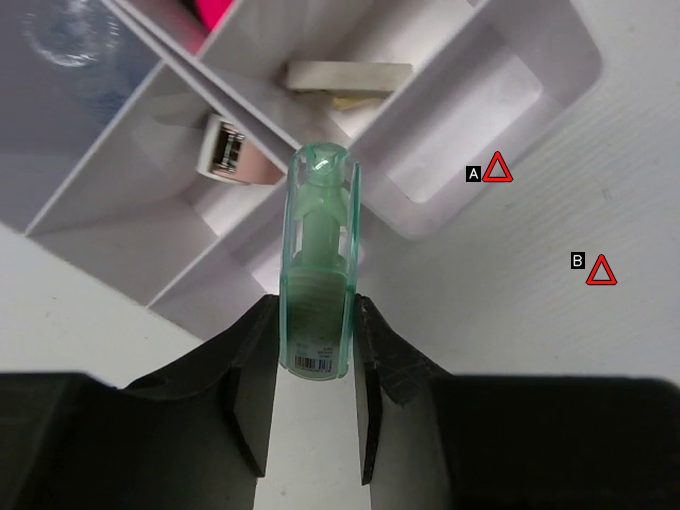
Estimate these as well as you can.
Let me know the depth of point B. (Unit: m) Roughly 0.228 m.
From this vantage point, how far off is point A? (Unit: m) Roughly 0.209 m.
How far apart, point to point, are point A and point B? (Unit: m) Roughly 0.086 m.
